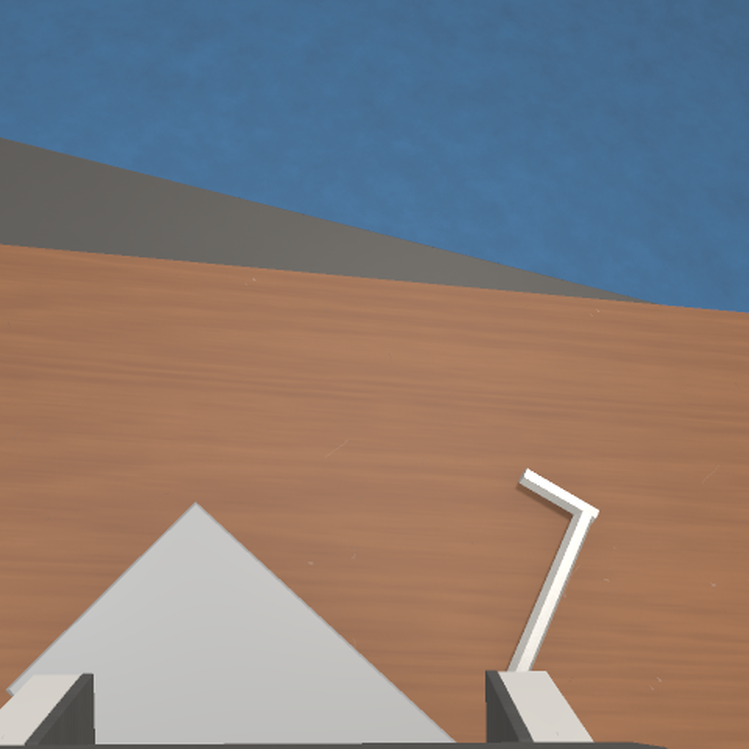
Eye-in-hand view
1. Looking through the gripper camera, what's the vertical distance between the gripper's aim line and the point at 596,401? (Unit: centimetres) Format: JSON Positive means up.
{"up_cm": 5.1}
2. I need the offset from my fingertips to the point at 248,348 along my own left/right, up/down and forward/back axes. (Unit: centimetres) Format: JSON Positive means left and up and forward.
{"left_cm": 2.7, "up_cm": 7.3, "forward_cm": 16.4}
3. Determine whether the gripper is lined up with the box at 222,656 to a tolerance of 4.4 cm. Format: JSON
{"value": true}
